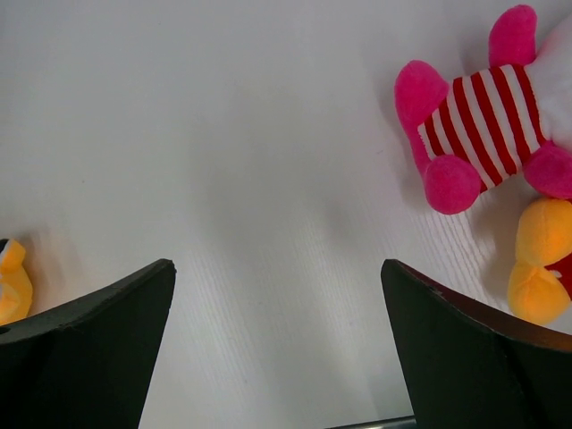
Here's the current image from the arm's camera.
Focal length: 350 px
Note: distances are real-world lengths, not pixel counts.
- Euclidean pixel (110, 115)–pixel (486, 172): 36.4 centimetres
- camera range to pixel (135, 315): 10.9 centimetres
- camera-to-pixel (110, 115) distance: 37.6 centimetres
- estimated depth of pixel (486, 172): 23.1 centimetres
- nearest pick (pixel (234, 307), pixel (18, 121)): pixel (234, 307)
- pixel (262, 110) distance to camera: 33.0 centimetres
